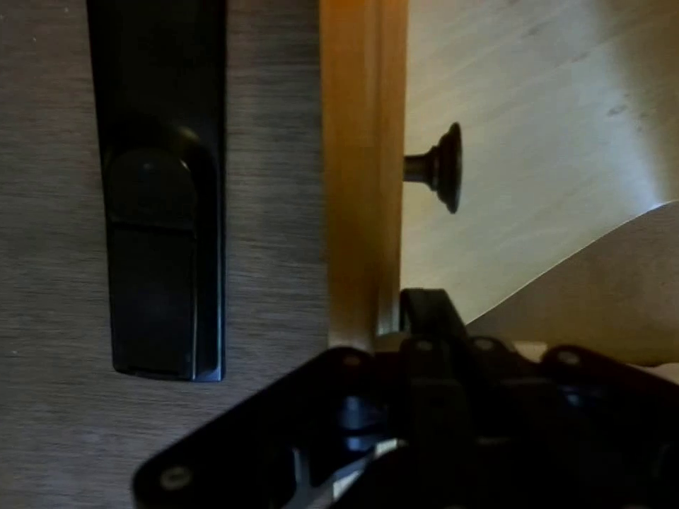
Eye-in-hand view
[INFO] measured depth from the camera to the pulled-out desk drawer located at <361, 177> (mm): 133
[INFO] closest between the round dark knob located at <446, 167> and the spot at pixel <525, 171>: round dark knob located at <446, 167>
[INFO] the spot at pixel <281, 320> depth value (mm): 239
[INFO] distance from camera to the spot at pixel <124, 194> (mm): 194
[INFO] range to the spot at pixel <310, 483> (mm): 108
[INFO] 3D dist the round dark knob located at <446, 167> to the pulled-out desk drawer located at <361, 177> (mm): 49
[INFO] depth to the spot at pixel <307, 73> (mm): 200
